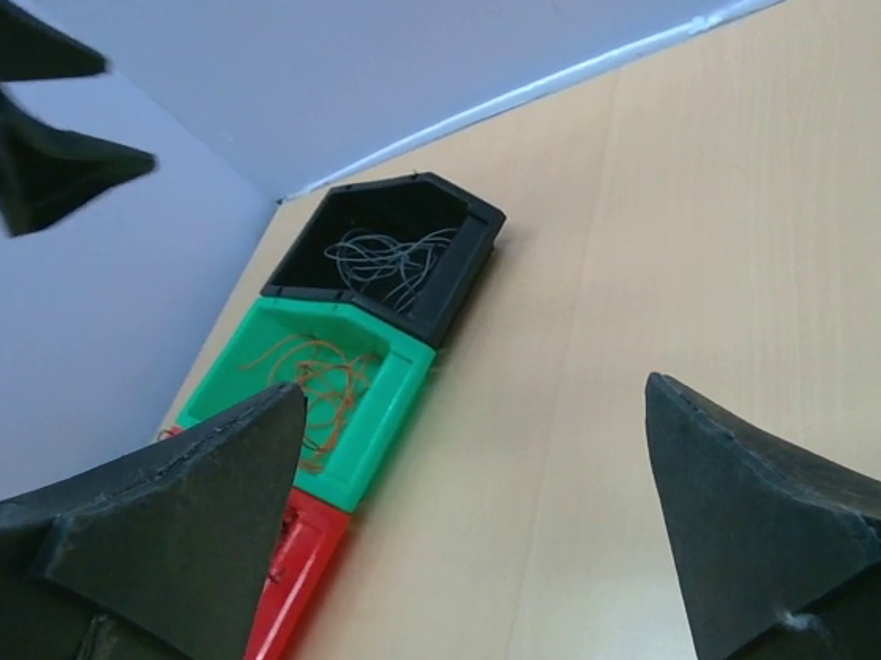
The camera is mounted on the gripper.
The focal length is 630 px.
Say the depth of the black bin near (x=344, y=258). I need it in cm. 54.9cm
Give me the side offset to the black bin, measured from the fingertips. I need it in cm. left: 12.4cm
